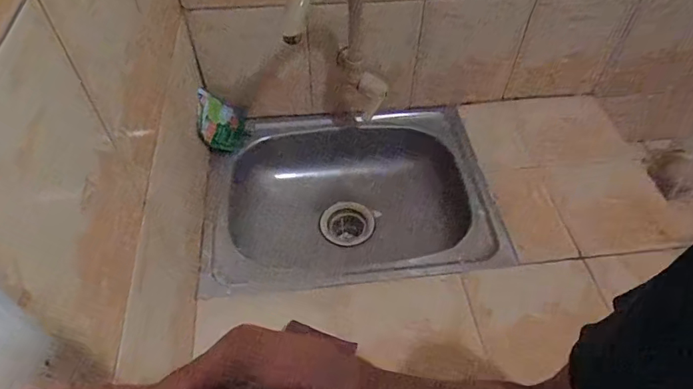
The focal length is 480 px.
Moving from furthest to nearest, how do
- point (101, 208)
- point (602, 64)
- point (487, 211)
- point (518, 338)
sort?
point (602, 64) → point (487, 211) → point (518, 338) → point (101, 208)

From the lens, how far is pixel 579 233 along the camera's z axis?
2.559ft

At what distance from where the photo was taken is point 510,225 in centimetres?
79.9

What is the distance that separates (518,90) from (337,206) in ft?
1.41

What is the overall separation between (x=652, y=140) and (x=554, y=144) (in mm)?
238

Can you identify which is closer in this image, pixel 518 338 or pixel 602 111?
pixel 518 338

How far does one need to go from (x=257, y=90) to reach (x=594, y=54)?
0.66 meters

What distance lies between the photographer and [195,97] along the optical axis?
83.0 centimetres

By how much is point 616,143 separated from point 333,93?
638mm

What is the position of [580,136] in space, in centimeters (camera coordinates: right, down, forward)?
(50.3, -12.5, 103.4)

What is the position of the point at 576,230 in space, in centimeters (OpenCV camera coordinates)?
(37.5, 5.9, 78.3)

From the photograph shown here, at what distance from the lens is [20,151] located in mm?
311

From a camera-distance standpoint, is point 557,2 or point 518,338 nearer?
point 518,338

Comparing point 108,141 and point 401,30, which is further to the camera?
point 401,30

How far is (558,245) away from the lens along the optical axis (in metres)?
0.76

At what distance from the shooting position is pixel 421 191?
0.96 meters

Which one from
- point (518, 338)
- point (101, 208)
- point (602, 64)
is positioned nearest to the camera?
point (101, 208)

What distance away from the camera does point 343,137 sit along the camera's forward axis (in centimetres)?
96.0

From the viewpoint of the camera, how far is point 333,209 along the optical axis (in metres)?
0.98

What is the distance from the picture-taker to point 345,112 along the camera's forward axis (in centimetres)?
97.1

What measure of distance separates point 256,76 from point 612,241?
0.68 metres

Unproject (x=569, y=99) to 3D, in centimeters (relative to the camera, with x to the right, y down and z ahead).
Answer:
(45.0, -19.2, 97.0)

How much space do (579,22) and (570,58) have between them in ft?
0.24
